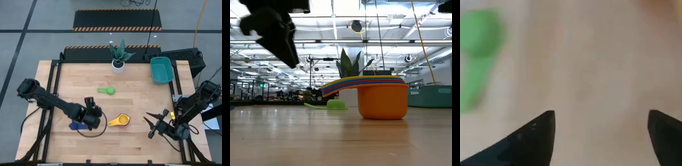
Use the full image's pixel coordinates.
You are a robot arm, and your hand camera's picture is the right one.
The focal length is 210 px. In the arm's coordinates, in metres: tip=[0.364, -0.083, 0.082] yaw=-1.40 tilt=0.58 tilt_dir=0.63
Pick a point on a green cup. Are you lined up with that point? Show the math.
Green cup: at (476, 47)
Going straight down, the gripper lands at: (621, 119)
Offset right in the image: about -0.163 m
Offset up in the image: about 0.083 m
Image right, in the arm's axes = (cos(yaw), sin(yaw)) = (cos(-1.40), sin(-1.40)) = (0.170, -0.985)
Image up, in the arm's axes = (-sin(yaw), cos(yaw)) = (0.985, 0.170)
Move = offset right * image right + offset up * image up = -0.163 * (0.170, -0.985) + 0.083 * (0.985, 0.170) = (0.054, 0.175) m
Goal = tip + move = (0.364, -0.083) + (0.054, 0.175) = (0.418, 0.092) m
Length of the move = sqrt(0.054^2 + 0.175^2) = 0.183 m
Lined up (within 0.02 m)? 0.183 >= 0.02, so no
